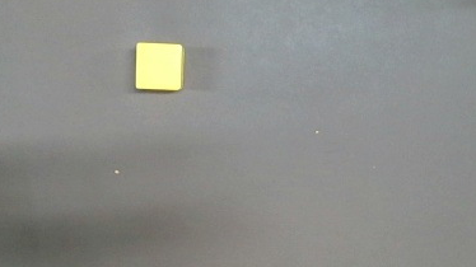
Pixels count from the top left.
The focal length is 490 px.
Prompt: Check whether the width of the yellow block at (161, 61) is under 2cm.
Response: No.

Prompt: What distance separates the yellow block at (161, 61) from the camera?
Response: 52.6cm.

